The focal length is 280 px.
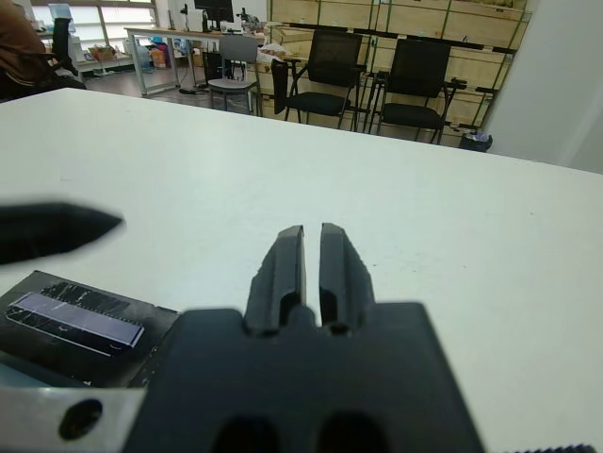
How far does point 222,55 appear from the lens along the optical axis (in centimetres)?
264.3

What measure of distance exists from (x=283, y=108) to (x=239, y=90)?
1.332ft

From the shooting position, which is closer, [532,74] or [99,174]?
[99,174]

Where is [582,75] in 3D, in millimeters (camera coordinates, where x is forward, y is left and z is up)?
(1808, -1839, 1130)

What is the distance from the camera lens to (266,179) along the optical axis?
0.409m

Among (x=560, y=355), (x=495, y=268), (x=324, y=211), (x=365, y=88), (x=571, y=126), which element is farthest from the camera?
(x=365, y=88)

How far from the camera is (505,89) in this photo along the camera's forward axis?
7.129ft

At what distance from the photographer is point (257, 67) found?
261.9 cm

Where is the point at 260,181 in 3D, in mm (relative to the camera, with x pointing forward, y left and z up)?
(402, 73, 87)

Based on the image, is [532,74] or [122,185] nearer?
[122,185]

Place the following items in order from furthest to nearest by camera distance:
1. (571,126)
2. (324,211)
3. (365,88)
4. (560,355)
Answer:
1. (365,88)
2. (571,126)
3. (324,211)
4. (560,355)

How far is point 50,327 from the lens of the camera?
0.556 ft

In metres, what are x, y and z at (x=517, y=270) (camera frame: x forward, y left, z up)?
(0.286, -0.213, -0.029)

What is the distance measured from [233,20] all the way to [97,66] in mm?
2024

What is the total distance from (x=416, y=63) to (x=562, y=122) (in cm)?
114.1

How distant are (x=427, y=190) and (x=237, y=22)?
4.556 metres

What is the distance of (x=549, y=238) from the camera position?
343 millimetres

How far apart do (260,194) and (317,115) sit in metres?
2.481

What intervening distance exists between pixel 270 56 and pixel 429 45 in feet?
4.324

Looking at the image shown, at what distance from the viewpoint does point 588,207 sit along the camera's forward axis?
0.426 metres

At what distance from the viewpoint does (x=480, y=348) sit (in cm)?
20.6

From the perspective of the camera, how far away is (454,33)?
7.115 ft
